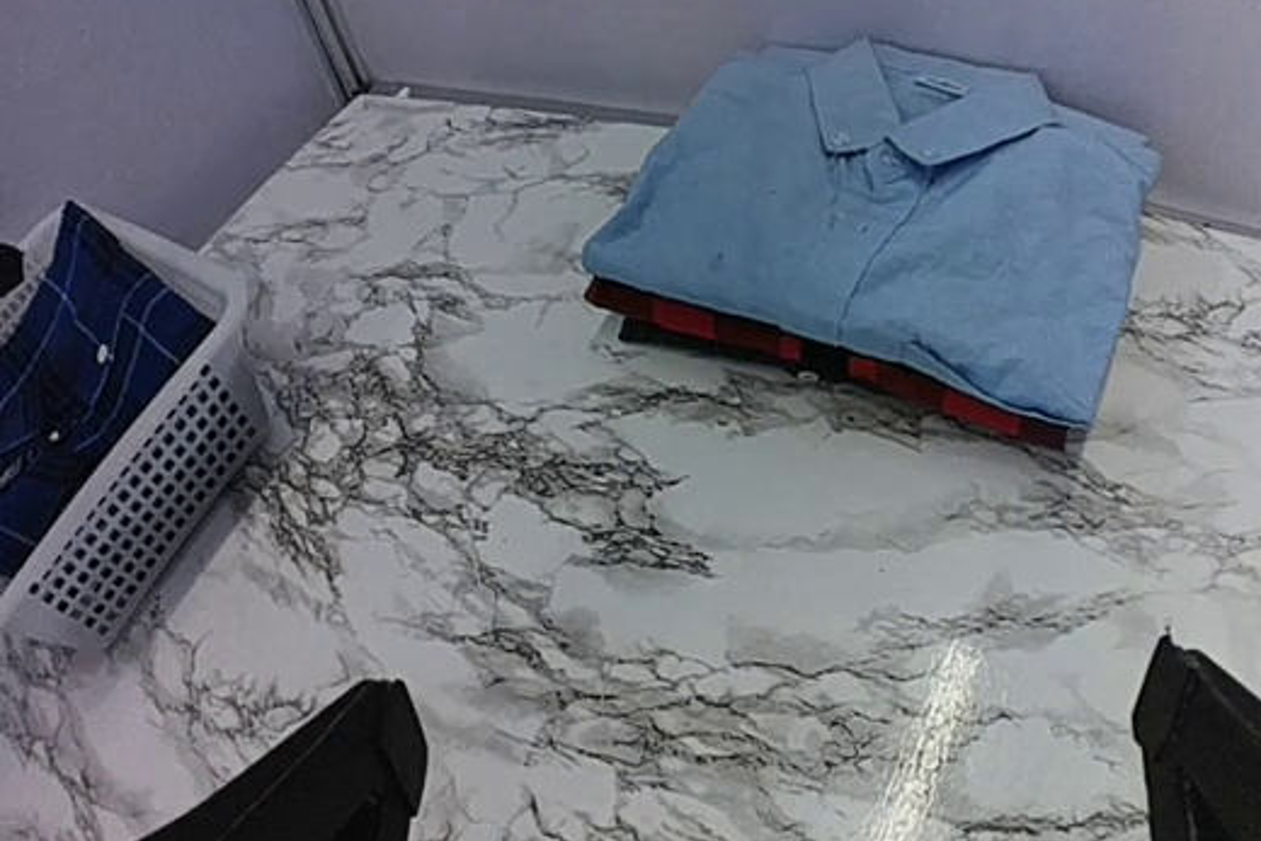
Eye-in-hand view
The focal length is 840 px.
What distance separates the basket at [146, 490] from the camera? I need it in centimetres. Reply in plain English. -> Looking through the camera, the basket at [146, 490] is about 36.7 centimetres away.
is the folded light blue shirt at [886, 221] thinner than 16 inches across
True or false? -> true
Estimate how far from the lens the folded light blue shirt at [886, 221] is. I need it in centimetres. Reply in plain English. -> Measured from the camera, the folded light blue shirt at [886, 221] is 41.2 centimetres away.
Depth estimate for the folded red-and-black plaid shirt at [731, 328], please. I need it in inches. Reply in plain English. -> The depth of the folded red-and-black plaid shirt at [731, 328] is 16.9 inches.
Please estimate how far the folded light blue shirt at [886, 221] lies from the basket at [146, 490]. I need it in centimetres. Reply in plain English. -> Going straight from the folded light blue shirt at [886, 221] to the basket at [146, 490] covers 42.6 centimetres.
